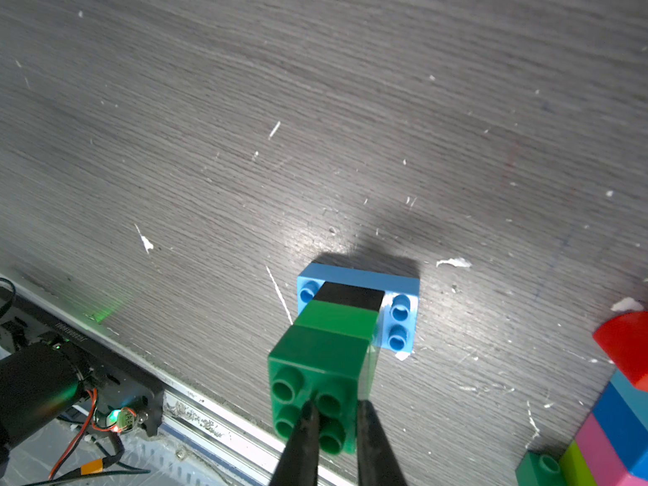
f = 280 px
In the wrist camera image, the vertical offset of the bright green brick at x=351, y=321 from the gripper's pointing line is 1.5 centimeters up.
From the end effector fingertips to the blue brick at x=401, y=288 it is 6.1 centimeters.
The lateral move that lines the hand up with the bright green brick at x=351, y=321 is 0.2 centimeters to the right.
